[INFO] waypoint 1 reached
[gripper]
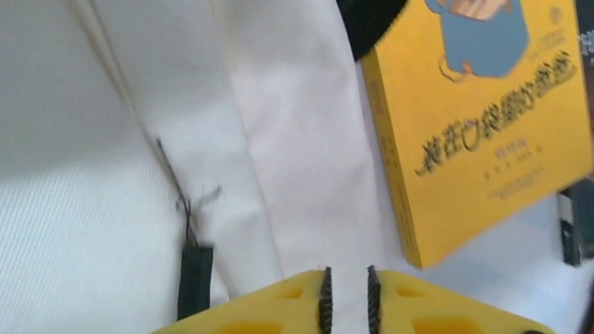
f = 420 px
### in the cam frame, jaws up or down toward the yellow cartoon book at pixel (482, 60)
Up.

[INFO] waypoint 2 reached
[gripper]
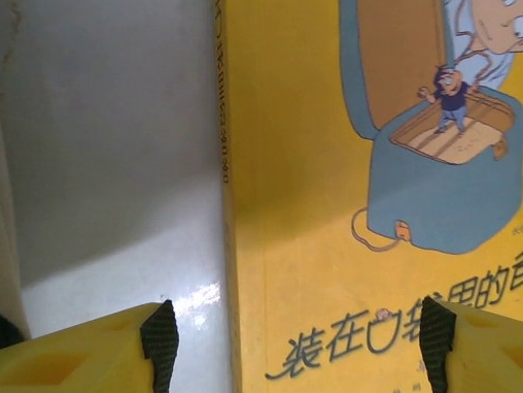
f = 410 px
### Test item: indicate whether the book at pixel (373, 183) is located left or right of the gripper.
Right.

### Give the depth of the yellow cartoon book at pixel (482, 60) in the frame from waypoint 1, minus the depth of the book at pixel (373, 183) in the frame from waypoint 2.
4 inches.

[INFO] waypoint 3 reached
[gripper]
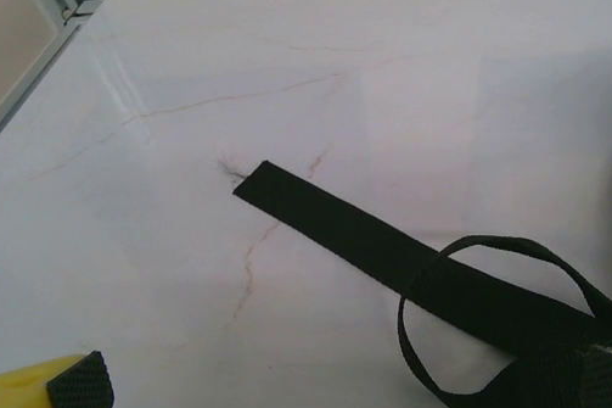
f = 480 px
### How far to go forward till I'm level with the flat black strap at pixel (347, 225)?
5 inches.

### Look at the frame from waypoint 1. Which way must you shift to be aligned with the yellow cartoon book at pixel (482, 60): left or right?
Right.

